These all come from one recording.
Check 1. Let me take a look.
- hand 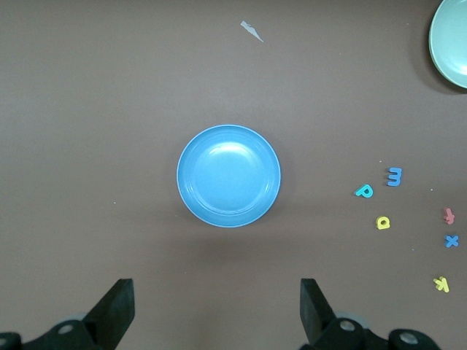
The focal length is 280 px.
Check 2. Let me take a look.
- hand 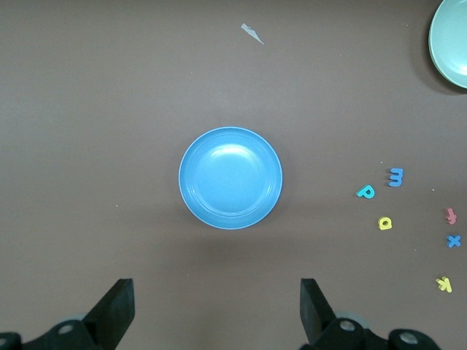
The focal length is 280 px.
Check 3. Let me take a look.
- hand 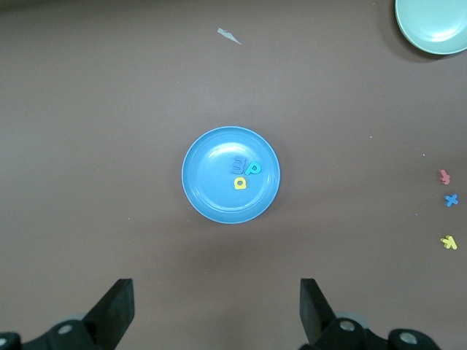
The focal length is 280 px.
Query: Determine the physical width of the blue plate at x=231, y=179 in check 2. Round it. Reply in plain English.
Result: Just about 0.20 m.
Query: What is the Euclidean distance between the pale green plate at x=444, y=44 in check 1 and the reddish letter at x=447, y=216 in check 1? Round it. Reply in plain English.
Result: About 0.34 m.
